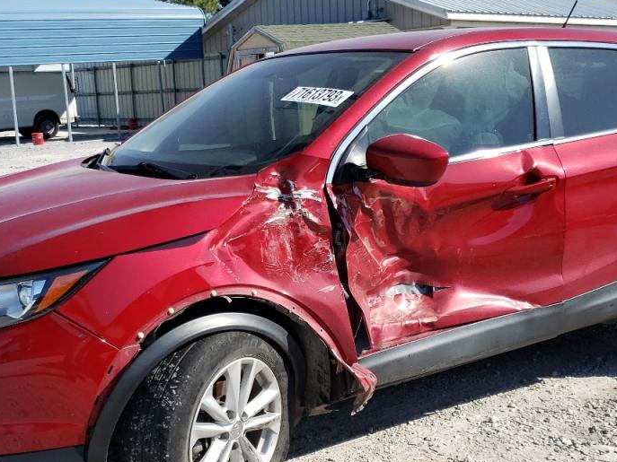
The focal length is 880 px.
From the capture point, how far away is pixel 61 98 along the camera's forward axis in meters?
26.2

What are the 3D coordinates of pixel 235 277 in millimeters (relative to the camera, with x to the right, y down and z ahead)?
(-249, 160, 2992)

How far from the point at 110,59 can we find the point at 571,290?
73.3 feet

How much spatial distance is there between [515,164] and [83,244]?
1.96 metres

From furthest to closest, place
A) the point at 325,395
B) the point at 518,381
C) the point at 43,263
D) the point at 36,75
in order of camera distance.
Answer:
the point at 36,75, the point at 518,381, the point at 325,395, the point at 43,263

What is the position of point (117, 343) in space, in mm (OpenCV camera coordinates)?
(-612, 359, 2782)

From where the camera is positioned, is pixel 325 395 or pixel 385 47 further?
pixel 385 47

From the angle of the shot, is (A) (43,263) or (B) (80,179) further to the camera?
(B) (80,179)

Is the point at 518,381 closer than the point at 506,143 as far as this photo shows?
No

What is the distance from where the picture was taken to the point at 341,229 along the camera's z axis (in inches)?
132

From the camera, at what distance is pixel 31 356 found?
270 centimetres

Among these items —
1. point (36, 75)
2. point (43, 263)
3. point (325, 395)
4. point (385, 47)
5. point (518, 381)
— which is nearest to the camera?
point (43, 263)

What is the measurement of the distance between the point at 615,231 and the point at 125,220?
2447mm

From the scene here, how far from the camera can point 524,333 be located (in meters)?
3.94

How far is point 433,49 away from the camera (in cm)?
385

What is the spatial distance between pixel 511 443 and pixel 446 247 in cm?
96

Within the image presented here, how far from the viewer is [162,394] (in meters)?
2.84

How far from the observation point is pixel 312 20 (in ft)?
86.4

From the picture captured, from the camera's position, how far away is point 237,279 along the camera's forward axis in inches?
118

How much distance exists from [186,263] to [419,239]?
3.54 ft

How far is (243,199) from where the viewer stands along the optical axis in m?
3.12

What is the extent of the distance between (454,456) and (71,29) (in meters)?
22.3

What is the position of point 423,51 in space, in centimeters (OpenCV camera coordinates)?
(49, -76, 381)
